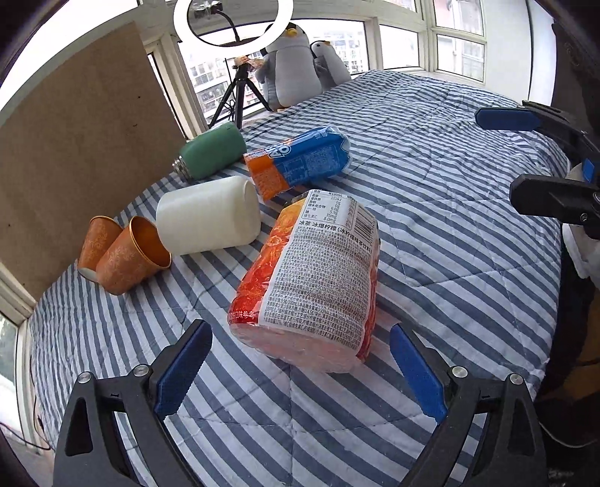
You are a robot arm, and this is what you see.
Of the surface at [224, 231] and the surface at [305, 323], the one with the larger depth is the surface at [224, 231].
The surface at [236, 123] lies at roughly 18.3 inches from the camera.
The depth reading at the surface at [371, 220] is 5.8 inches.
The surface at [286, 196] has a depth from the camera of 11.2 inches.
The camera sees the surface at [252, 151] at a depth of 9.9 inches.
